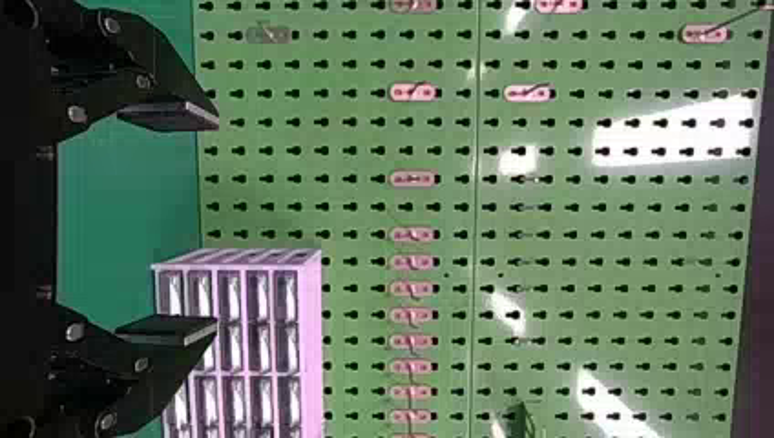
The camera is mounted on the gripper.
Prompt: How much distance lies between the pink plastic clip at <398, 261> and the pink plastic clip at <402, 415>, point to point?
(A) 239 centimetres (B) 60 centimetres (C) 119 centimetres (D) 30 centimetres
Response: D

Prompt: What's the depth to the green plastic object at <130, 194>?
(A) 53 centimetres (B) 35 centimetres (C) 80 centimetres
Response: A

